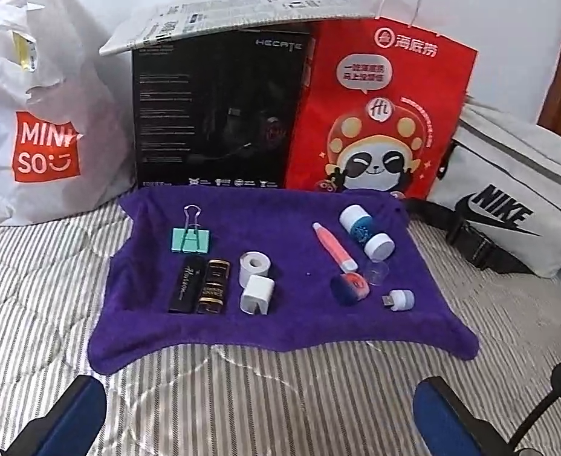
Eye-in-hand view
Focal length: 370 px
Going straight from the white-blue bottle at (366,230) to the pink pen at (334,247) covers 4.6 cm.
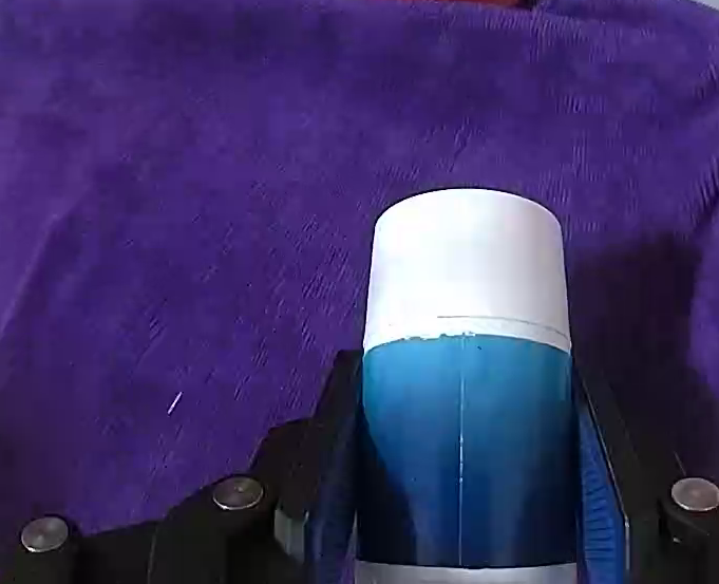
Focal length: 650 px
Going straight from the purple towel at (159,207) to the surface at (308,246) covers 5.6 cm.
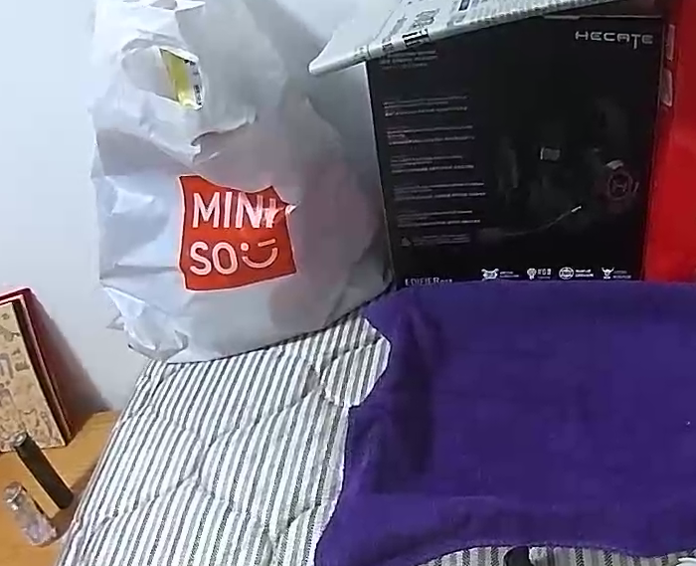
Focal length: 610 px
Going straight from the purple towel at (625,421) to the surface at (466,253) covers 19.6 cm.
